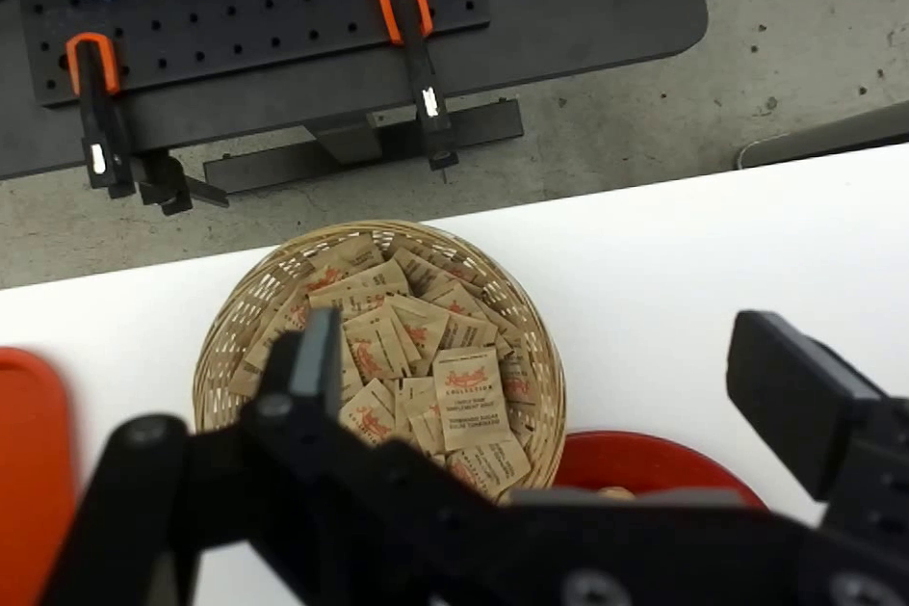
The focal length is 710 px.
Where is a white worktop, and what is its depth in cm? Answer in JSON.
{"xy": [648, 288], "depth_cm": 48.7}
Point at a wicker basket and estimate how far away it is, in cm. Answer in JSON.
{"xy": [549, 365], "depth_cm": 43.3}
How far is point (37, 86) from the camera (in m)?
0.470
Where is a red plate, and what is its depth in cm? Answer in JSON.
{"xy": [657, 461], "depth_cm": 48.3}
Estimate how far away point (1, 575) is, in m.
0.497
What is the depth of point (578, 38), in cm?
46.7
